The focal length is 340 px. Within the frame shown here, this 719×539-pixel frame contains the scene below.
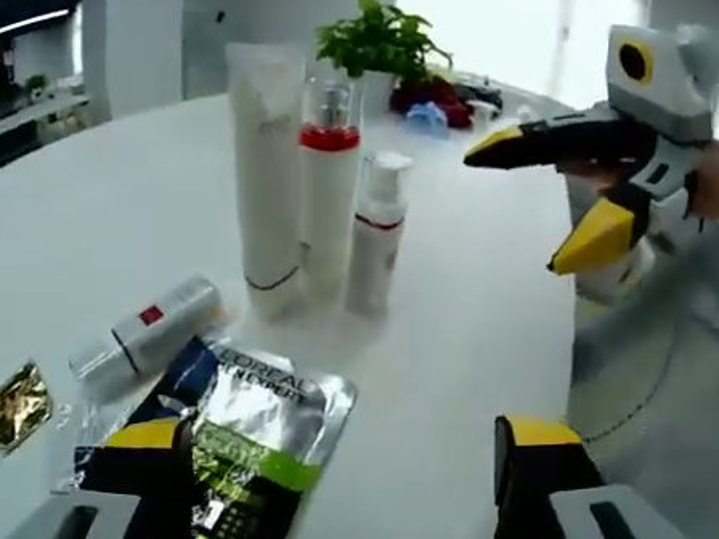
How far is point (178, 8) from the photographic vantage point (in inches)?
71.52

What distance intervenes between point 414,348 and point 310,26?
2685 mm

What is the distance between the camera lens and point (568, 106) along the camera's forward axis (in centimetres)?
167.1

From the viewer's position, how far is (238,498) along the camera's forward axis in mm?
137

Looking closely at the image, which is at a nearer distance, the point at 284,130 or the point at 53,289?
the point at 284,130

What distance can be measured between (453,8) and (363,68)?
153.4 centimetres

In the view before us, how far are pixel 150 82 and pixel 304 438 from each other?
289.3 cm

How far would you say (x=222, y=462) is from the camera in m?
0.151

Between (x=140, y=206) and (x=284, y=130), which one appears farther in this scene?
(x=140, y=206)

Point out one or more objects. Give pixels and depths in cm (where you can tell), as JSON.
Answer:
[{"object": "foil sachet", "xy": [252, 467], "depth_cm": 15.3}, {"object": "small gold packet", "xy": [18, 403]}, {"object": "small pump bottle", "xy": [376, 235], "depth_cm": 21.7}, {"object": "tall white tube", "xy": [267, 178], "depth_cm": 18.2}, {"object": "small silver tube", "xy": [146, 332], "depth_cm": 18.4}, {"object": "white table", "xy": [28, 251]}]

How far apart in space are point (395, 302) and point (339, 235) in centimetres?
7.6

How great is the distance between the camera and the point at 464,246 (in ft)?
1.226

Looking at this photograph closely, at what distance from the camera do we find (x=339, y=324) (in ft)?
0.834

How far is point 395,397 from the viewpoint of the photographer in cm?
21.0

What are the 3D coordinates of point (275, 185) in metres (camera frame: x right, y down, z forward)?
(-0.048, -0.049, 0.189)

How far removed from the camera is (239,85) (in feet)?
0.463

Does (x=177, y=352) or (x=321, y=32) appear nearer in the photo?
(x=177, y=352)

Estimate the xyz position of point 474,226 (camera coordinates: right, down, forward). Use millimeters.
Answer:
(148, -55, 418)
